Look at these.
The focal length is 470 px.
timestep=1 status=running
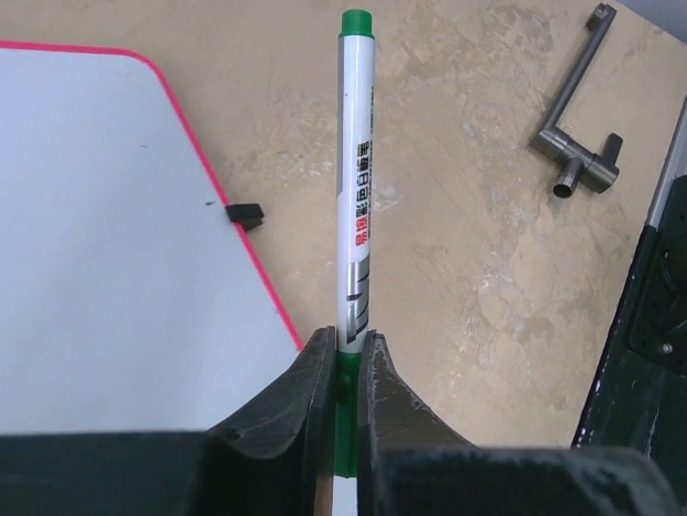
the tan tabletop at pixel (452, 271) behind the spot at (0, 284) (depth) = 15 cm
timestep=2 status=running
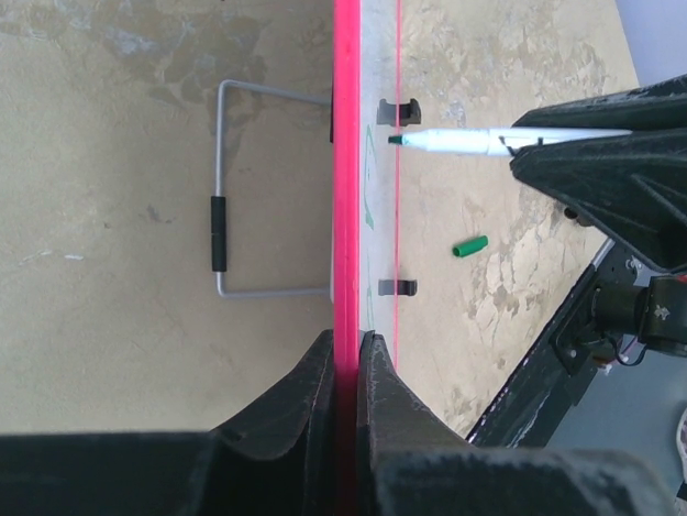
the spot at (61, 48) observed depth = 29 cm
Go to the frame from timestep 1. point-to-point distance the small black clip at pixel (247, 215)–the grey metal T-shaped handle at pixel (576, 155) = 31 cm
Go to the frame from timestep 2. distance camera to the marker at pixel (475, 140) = 15 cm
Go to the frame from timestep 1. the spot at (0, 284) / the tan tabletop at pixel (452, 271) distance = 32 cm
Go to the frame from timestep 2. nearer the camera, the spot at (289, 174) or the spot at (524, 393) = the spot at (289, 174)
